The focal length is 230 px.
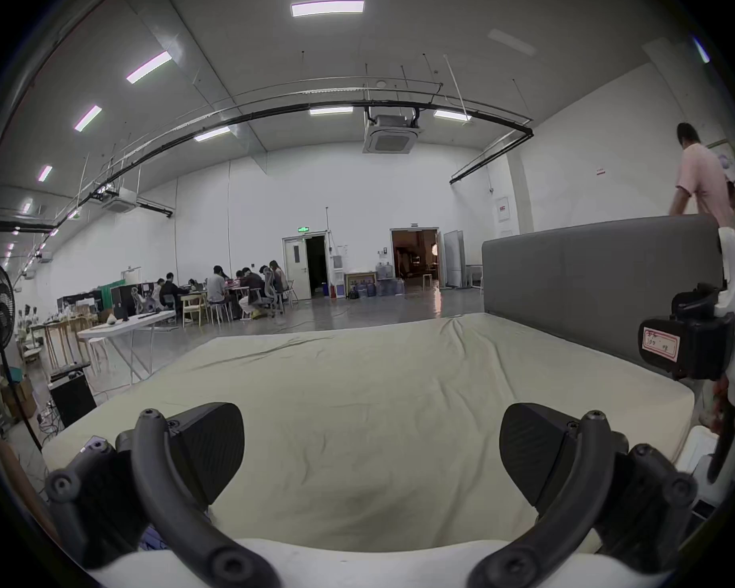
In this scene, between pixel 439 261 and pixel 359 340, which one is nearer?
pixel 359 340

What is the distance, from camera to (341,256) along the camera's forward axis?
7.000 m

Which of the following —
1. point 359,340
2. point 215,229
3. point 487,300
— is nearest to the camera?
point 359,340

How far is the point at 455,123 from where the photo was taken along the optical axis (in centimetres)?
544.7

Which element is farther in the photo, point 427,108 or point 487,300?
point 427,108

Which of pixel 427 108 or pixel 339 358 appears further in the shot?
pixel 427 108

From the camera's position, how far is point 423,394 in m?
0.613

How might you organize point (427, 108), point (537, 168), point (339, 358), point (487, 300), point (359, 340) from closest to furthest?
point (339, 358), point (359, 340), point (487, 300), point (427, 108), point (537, 168)

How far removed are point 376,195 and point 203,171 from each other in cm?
659.0

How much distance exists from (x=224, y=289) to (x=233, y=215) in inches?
144.08

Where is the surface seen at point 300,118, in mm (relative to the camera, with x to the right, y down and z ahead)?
(-1916, -4969, 5010)

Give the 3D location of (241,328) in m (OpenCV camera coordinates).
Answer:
(-2.340, 0.651, 3.786)

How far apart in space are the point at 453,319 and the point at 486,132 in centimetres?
787.8

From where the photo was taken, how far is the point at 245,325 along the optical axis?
4048 millimetres

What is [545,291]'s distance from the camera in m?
0.878

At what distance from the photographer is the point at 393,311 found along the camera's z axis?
448.0cm

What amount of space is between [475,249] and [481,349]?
769.2 cm

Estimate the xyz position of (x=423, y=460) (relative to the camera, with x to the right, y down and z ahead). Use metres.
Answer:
(0.110, 0.331, 0.362)

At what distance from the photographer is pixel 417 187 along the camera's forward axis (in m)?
7.111

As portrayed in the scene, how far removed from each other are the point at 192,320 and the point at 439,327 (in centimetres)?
559.1

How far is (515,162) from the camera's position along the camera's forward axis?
592.7cm

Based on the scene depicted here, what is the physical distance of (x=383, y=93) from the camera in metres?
4.051

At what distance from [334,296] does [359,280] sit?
1009mm
